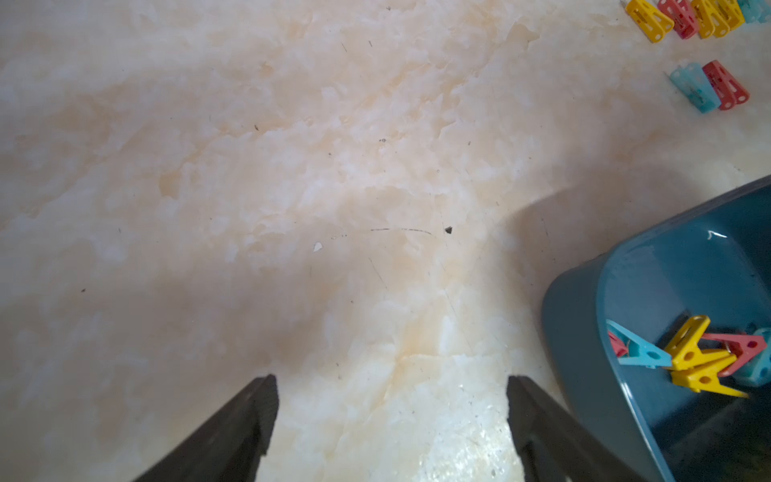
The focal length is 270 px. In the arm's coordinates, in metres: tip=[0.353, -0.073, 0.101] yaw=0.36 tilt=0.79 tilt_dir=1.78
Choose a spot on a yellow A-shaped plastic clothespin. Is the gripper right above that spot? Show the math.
Yellow A-shaped plastic clothespin: pixel (689, 355)
Spot straight below the gripper: (366, 362)
Offset right in the image ~ 0.248 m
Offset up in the image ~ 0.002 m
Image right, in the arm's axes = (cos(yaw), sin(yaw)) = (cos(0.36), sin(0.36)) = (0.936, 0.352)
Image up, in the arm's axes = (-sin(yaw), cos(yaw)) = (-0.352, 0.936)
Move = offset right * image right + offset up * image up = 0.248 * (0.936, 0.352) + 0.002 * (-0.352, 0.936) = (0.231, 0.089) m
Goal = tip + move = (0.353, -0.073) + (0.231, 0.089) = (0.584, 0.016) m
Distance to move = sqrt(0.231**2 + 0.089**2) = 0.248 m
Lined up (within 0.02 m)? 0.248 >= 0.02, so no
